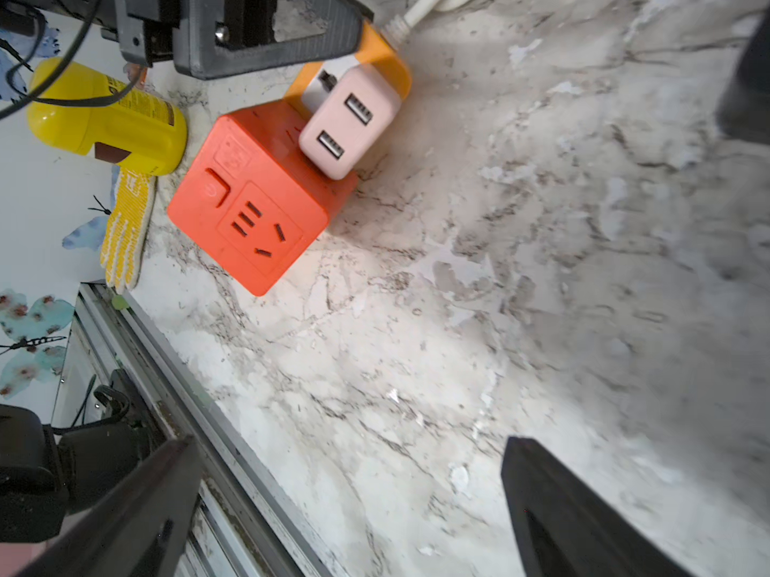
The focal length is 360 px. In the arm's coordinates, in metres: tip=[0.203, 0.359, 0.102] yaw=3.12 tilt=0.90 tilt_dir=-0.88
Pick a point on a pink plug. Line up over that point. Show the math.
Pink plug: at (349, 125)
Where the gripper would land: (474, 405)
Gap right in the image ≈ -0.021 m
Gap up in the image ≈ 0.111 m
Image right, in the arm's axes = (cos(yaw), sin(yaw)) = (cos(3.12), sin(3.12)) = (-1.000, 0.022)
Image up, in the arm's axes = (-sin(yaw), cos(yaw)) = (-0.022, -1.000)
Move = gap right × image right + gap up × image up = -0.021 × (-1.000, 0.022) + 0.111 × (-0.022, -1.000) = (0.019, -0.111) m
New position = tip + move = (0.203, 0.359) + (0.019, -0.111) = (0.222, 0.248) m
Distance to move = √(0.019² + (-0.111)²) = 0.113 m
Lined up before the move (within 0.02 m)? 0.113 ≥ 0.02, so no
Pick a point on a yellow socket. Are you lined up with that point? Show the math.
Yellow socket: at (387, 59)
Where the gripper would land: (474, 405)
Gap right in the image ≈ -0.018 m
Gap up in the image ≈ 0.153 m
Image right, in the arm's axes = (cos(yaw), sin(yaw)) = (cos(3.12), sin(3.12)) = (-1.000, 0.022)
Image up, in the arm's axes = (-sin(yaw), cos(yaw)) = (-0.022, -1.000)
Move = gap right × image right + gap up × image up = -0.018 × (-1.000, 0.022) + 0.153 × (-0.022, -1.000) = (0.015, -0.153) m
New position = tip + move = (0.203, 0.359) + (0.015, -0.153) = (0.218, 0.206) m
Distance to move = √(0.015² + (-0.153)²) = 0.154 m
Lined up (within 0.02 m)? 0.154 ≥ 0.02, so no
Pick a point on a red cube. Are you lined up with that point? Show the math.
Red cube: at (251, 206)
Where the gripper would land: (474, 405)
Gap right in the image ≈ -0.063 m
Gap up in the image ≈ 0.081 m
Image right, in the arm's axes = (cos(yaw), sin(yaw)) = (cos(3.12), sin(3.12)) = (-1.000, 0.022)
Image up, in the arm's axes = (-sin(yaw), cos(yaw)) = (-0.022, -1.000)
Move = gap right × image right + gap up × image up = -0.063 × (-1.000, 0.022) + 0.081 × (-0.022, -1.000) = (0.061, -0.082) m
New position = tip + move = (0.203, 0.359) + (0.061, -0.082) = (0.264, 0.277) m
Distance to move = √(0.061² + (-0.082)²) = 0.102 m
Lined up (within 0.02 m)? 0.102 ≥ 0.02, so no
